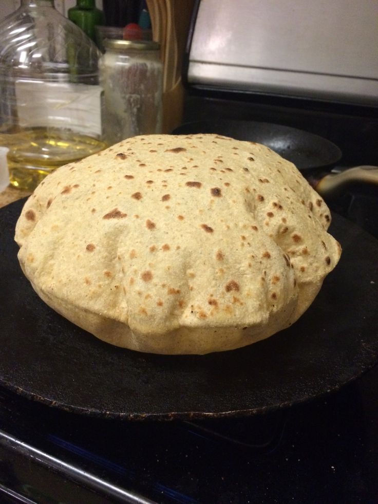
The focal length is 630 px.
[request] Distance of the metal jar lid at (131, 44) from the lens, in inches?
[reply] The range from the camera to the metal jar lid at (131, 44) is 33.0 in.
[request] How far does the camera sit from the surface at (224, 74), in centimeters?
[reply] In this image, the depth of the surface at (224, 74) is roughly 91.8 cm.
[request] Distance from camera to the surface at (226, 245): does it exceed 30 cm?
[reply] yes
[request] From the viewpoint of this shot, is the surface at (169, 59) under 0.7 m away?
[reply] no
